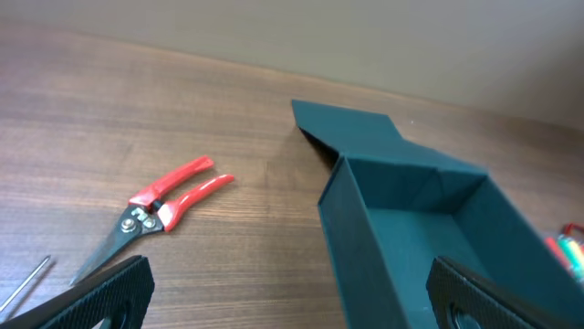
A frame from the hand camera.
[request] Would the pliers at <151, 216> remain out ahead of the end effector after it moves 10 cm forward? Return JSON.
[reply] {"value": true}
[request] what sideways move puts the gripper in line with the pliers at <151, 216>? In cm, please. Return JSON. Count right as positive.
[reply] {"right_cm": -13.3}
